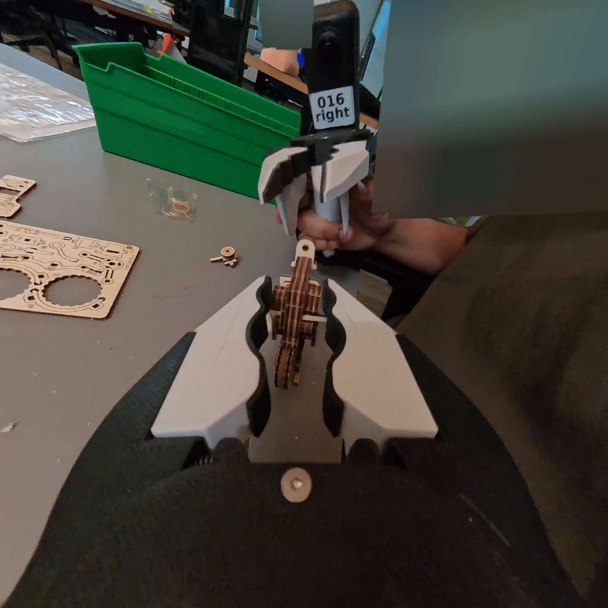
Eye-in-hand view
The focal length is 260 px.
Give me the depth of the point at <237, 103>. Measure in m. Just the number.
0.482
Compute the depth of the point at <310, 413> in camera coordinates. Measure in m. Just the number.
0.198
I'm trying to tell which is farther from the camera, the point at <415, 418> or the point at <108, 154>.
point at <108, 154>
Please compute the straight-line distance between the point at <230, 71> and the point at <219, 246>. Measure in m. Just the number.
3.143
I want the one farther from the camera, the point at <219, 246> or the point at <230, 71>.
point at <230, 71>
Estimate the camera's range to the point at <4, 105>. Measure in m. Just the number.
0.337
